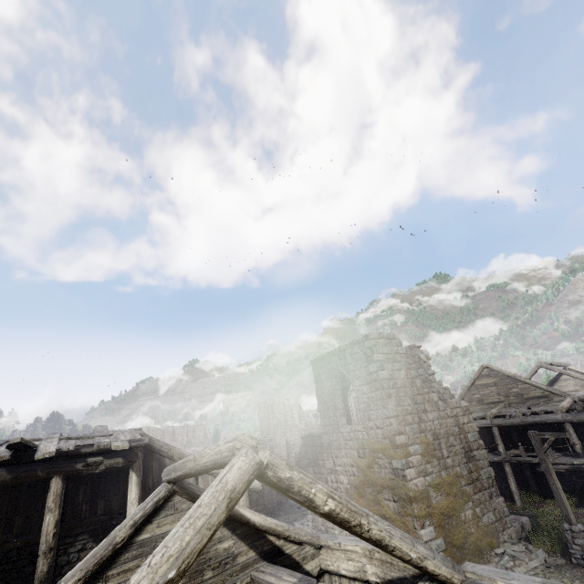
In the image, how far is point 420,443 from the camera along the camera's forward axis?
1346cm

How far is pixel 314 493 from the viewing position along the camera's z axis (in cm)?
468

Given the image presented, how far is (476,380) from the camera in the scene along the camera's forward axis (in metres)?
24.2

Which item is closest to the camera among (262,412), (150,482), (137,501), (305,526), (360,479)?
(137,501)

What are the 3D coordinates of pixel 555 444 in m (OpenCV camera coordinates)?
(17.41, 10.11, 19.31)

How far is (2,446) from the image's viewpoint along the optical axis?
9.55 meters

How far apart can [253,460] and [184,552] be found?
1.26 m

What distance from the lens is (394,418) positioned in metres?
13.4

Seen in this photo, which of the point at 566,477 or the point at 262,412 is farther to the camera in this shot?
the point at 262,412

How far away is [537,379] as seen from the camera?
2670 inches

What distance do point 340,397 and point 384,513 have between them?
5541 millimetres

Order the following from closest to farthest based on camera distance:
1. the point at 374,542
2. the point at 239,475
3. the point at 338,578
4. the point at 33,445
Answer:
the point at 239,475 → the point at 374,542 → the point at 338,578 → the point at 33,445

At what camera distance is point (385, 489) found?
13.2m

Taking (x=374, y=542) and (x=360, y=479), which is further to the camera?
(x=360, y=479)

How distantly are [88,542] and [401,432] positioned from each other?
12.9 metres

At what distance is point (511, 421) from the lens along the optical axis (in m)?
19.8

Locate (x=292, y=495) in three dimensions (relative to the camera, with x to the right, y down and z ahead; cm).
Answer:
(1, 316, 454)

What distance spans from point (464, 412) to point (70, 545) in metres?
18.1

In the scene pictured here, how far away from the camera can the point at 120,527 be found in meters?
6.60

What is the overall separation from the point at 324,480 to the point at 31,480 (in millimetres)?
15809

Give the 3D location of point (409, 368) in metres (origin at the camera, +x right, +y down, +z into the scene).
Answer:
(6.09, 3.96, 15.17)

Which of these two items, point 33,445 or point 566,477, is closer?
point 33,445

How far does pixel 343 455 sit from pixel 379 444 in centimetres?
299
